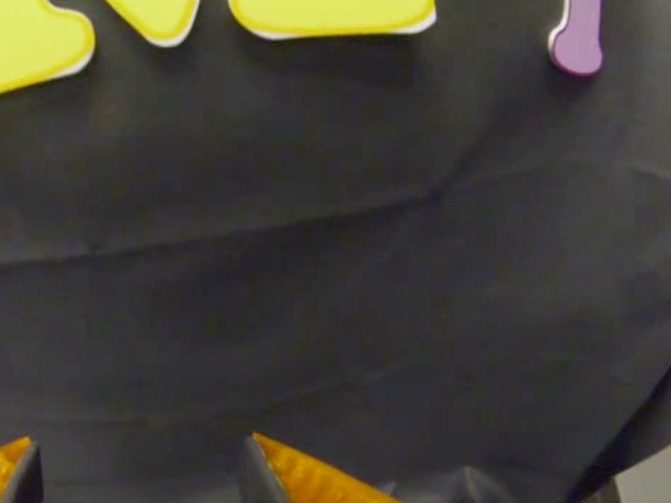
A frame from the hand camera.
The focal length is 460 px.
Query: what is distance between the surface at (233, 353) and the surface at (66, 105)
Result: The surface at (233, 353) and the surface at (66, 105) are 34 cm apart.
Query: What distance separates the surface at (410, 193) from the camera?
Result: Seen from the camera, the surface at (410, 193) lies at a depth of 43 cm.
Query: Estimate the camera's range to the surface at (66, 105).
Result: The surface at (66, 105) lies at roughly 27 cm from the camera.
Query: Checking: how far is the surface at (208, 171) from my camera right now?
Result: The z-distance from the camera to the surface at (208, 171) is 35 cm.
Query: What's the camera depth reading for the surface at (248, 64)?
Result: The camera depth at the surface at (248, 64) is 31 cm.
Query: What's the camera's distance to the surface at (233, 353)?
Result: The surface at (233, 353) is at a depth of 49 cm.
